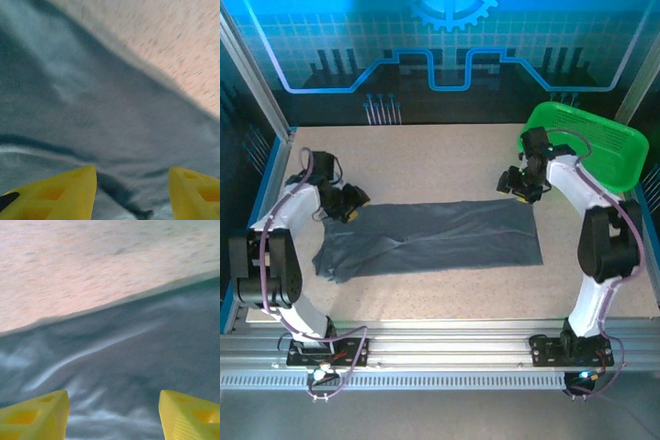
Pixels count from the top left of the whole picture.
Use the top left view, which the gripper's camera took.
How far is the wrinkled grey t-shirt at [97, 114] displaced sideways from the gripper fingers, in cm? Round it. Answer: 3 cm left
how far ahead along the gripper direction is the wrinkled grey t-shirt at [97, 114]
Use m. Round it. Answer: 0.07 m
